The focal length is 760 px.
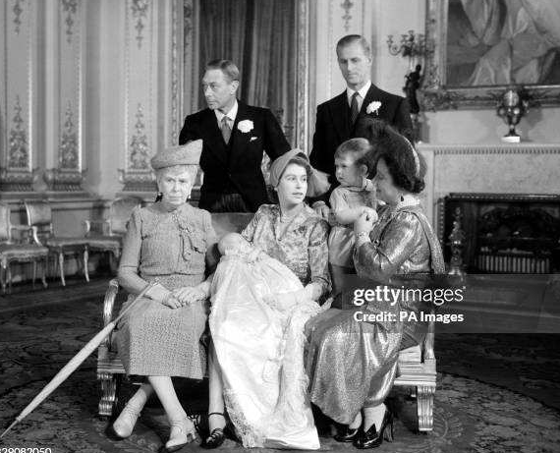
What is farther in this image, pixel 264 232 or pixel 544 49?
pixel 544 49

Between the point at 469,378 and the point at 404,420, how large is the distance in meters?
0.96

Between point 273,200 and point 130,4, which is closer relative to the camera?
point 273,200

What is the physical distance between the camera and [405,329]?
10.9ft

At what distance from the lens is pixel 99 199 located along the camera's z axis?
32.9ft

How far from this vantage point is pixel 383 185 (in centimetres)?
334

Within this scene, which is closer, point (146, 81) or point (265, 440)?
point (265, 440)

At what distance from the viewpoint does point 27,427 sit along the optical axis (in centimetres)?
342

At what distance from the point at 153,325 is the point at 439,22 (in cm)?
669

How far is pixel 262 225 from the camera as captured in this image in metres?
3.65

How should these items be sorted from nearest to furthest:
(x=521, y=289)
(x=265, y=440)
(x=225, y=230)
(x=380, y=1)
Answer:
(x=265, y=440) → (x=225, y=230) → (x=521, y=289) → (x=380, y=1)

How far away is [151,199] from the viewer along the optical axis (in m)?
9.94

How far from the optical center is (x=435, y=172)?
29.3 feet

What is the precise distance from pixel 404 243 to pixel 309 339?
1.88ft

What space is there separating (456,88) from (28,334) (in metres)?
5.59

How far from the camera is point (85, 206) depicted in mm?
9751

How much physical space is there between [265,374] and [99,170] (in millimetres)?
7566

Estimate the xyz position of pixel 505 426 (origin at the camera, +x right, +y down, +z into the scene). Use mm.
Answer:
(1046, 930, 3533)

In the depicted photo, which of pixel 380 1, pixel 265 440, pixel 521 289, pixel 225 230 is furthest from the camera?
pixel 380 1

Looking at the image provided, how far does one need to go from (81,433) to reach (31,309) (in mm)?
3638

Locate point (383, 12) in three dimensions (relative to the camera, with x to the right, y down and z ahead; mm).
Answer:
(1245, -2572, 9131)

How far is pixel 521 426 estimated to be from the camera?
353 centimetres

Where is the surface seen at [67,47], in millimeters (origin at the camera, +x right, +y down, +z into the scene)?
(-2636, -2217, 9470)
